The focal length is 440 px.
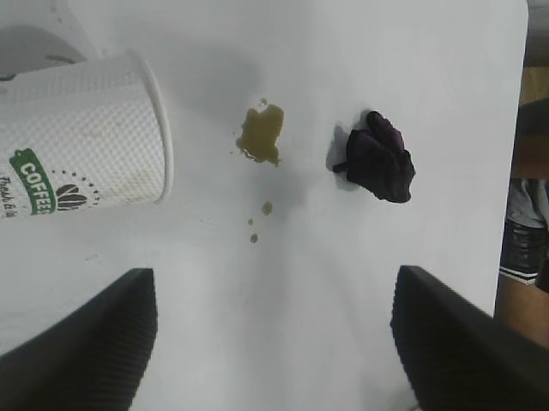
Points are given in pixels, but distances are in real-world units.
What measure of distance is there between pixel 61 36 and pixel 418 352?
27.8 centimetres

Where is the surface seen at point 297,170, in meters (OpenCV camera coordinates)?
(0.015, -0.020, 0.380)

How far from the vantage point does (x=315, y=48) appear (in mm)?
367

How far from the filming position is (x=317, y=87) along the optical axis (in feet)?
1.232

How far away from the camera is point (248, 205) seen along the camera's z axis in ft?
1.190

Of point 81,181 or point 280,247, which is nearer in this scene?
point 81,181

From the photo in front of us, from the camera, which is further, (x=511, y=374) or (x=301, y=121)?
(x=301, y=121)

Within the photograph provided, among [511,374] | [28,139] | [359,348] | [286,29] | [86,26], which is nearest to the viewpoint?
[511,374]

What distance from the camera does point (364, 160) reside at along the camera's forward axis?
385 millimetres

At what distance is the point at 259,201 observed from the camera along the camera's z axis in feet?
1.202

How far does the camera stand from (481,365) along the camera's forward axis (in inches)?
3.09

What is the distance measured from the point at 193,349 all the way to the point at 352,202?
0.641ft

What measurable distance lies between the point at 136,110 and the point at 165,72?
11.1 centimetres

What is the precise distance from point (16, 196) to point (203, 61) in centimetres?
16.7

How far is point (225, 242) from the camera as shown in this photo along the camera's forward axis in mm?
364

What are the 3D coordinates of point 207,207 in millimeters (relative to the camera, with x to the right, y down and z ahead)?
(-57, 11, 350)

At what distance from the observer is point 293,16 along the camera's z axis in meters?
0.351

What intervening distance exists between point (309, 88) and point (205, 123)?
9.7 cm

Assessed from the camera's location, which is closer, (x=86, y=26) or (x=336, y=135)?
(x=86, y=26)

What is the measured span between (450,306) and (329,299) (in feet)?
1.154

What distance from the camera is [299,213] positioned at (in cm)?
39.1

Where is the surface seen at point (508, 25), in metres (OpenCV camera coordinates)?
(0.293, -0.217, 0.574)

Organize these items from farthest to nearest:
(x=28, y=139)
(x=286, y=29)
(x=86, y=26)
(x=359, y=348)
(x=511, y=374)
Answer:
(x=359, y=348) → (x=286, y=29) → (x=86, y=26) → (x=28, y=139) → (x=511, y=374)
